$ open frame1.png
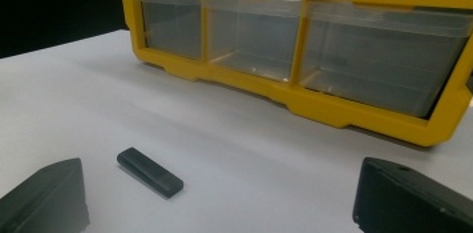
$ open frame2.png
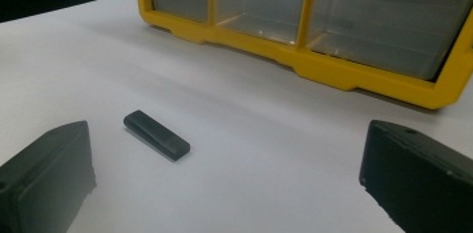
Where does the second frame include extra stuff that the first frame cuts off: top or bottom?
bottom
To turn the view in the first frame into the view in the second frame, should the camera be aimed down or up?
down
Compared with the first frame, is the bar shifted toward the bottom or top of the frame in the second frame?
top
